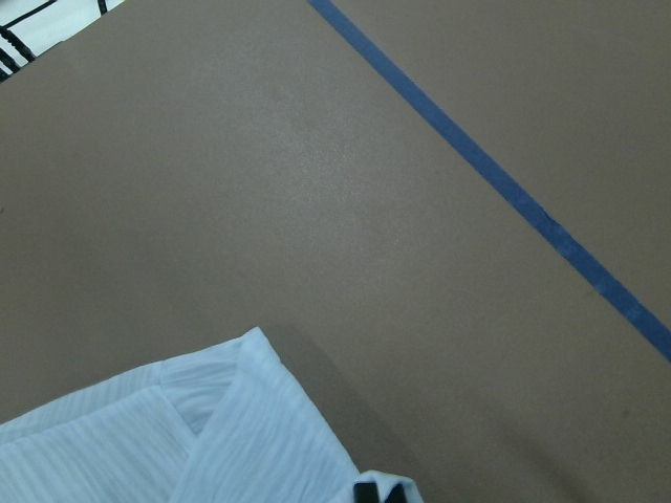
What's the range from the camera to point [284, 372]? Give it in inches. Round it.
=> 8in
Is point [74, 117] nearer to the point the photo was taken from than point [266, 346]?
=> No
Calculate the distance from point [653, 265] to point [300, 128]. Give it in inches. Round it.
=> 7in
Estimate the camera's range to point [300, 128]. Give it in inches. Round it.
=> 10in
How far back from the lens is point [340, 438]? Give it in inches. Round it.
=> 8in
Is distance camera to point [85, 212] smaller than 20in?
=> Yes
